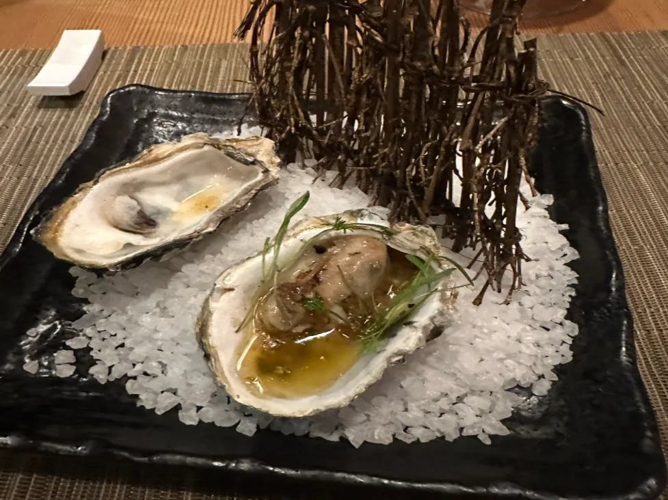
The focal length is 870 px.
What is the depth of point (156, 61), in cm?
44.7
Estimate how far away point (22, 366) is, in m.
0.275
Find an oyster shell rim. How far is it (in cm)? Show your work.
Location: (391, 354)
Opposite edges: (206, 358), (456, 291)
Size in pixels = √((456 - 206)² + (358 - 291)²) = 259 px
Physical size ≈ 8.0 cm
Distance = focal length · physical size / size in pixels = 870 · 8.0 / 259 = 26.9 cm
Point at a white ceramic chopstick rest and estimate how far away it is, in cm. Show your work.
Location: (70, 63)
Opposite edges: (39, 95), (101, 32)
Size in pixels = √((101 - 39)² + (95 - 32)²) = 88 px
Physical size ≈ 4.4 cm
Distance = focal length · physical size / size in pixels = 870 · 4.4 / 88 = 43.5 cm
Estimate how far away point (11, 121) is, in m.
0.400
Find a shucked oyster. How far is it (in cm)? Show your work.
Location: (323, 313)
Opposite edges: (212, 366), (439, 255)
Size in pixels = √((439 - 212)² + (366 - 255)²) = 253 px
Physical size ≈ 8.1 cm
Distance = focal length · physical size / size in pixels = 870 · 8.1 / 253 = 27.9 cm
